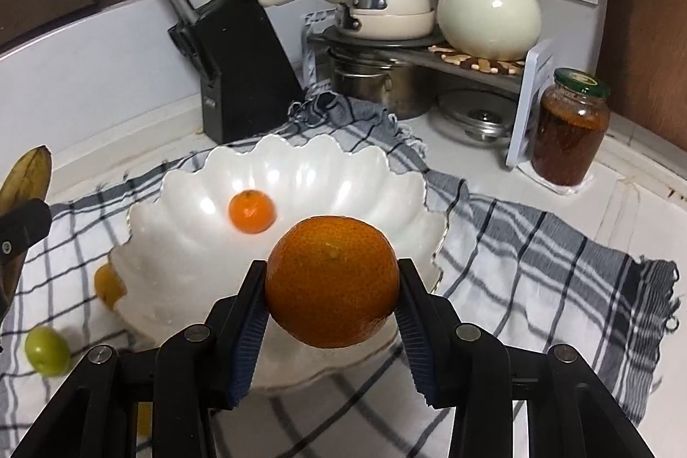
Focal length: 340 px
- How wide must the gripper open to fit around the large orange at x=332, y=282, in cm? Just the number.
= 4.1
- Compare the depth of the glossy white scalloped bowl at x=194, y=235 and the large orange at x=332, y=282. Which is farther?
= glossy white scalloped bowl
